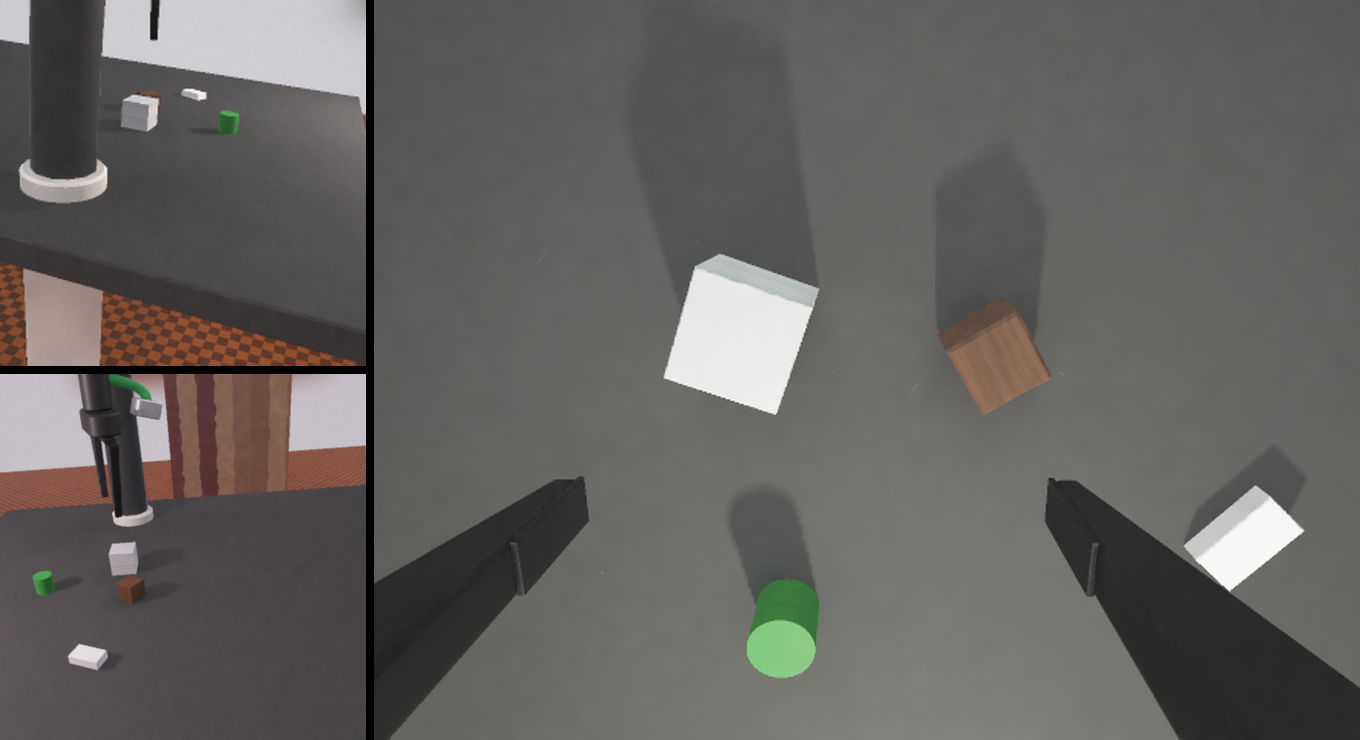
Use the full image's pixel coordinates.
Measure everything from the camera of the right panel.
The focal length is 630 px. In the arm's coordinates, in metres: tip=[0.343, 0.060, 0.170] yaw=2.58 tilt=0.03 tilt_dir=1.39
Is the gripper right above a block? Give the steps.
Block: at (740, 332)
Where the gripper would land: (836, 348)
Error right in the image ≈ -0.031 m
Error up in the image ≈ 0.016 m
Image right, in the arm's axes = (cos(yaw), sin(yaw)) = (cos(2.58), sin(2.58)) = (-0.846, 0.533)
Image up, in the arm's axes = (-sin(yaw), cos(yaw)) = (-0.533, -0.846)
Move = error right × image right + error up × image up = -0.031 × (-0.846, 0.533) + 0.016 × (-0.533, -0.846) = (0.018, -0.030) m
New position = tip + move = (0.343, 0.060) + (0.018, -0.030) = (0.361, 0.030) m
Distance to move = √(0.018² + (-0.030)²) = 0.035 m
Lined up (within 0.02 m)? 0.035 ≥ 0.02, so no
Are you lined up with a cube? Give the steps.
Cube: at (995, 355)
Where the gripper would land: (836, 348)
Error right in the image ≈ 0.060 m
Error up in the image ≈ 0.005 m
Image right, in the arm's axes = (cos(yaw), sin(yaw)) = (cos(2.58), sin(2.58)) = (-0.846, 0.533)
Image up, in the arm's axes = (-sin(yaw), cos(yaw)) = (-0.533, -0.846)
Move = error right × image right + error up × image up = 0.060 × (-0.846, 0.533) + 0.005 × (-0.533, -0.846) = (-0.053, 0.028) m
New position = tip + move = (0.343, 0.060) + (-0.053, 0.028) = (0.290, 0.088) m
Distance to move = √((-0.053)² + 0.028²) = 0.060 m
Lined up (within 0.02 m)? 0.060 ≥ 0.02, so no
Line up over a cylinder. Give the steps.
Cylinder: at (784, 629)
Where the gripper would land: (836, 348)
Error right in the image ≈ -0.022 m
Error up in the image ≈ -0.115 m
Image right, in the arm's axes = (cos(yaw), sin(yaw)) = (cos(2.58), sin(2.58)) = (-0.846, 0.533)
Image up, in the arm's axes = (-sin(yaw), cos(yaw)) = (-0.533, -0.846)
Move = error right × image right + error up × image up = -0.022 × (-0.846, 0.533) + (-0.115) × (-0.533, -0.846) = (0.080, 0.086) m
New position = tip + move = (0.343, 0.060) + (0.080, 0.086) = (0.423, 0.146) m
Distance to move = √(0.080² + 0.086²) = 0.117 m
Lined up before moving (within 0.02 m)? 0.117 ≥ 0.02, so no
